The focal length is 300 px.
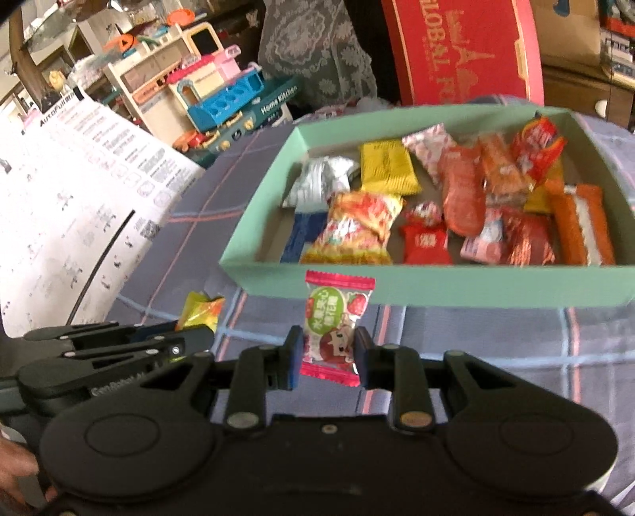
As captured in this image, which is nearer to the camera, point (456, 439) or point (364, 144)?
point (456, 439)

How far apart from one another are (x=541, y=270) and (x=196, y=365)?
19.7 centimetres

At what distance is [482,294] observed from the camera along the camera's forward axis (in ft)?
0.642

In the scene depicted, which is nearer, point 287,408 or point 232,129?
point 287,408

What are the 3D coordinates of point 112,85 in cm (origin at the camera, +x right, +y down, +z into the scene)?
(-65.3, -53.6, 59.2)

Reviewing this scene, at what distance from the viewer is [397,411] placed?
0.058m

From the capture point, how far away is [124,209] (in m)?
0.497

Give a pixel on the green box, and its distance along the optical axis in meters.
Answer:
[436,285], 0.201 meters

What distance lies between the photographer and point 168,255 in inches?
16.02

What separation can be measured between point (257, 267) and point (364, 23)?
2.784 feet

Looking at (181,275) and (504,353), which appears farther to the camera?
(181,275)

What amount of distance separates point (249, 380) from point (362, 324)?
0.180 meters

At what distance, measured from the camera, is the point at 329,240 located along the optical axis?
24.3 centimetres

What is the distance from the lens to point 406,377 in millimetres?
74

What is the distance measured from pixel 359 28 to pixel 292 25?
34.9cm

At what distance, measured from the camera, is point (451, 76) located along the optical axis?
50.5cm

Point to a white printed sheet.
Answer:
[59, 198]

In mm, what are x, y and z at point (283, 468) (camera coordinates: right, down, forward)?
(-8, 36, 42)

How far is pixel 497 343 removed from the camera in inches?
7.56
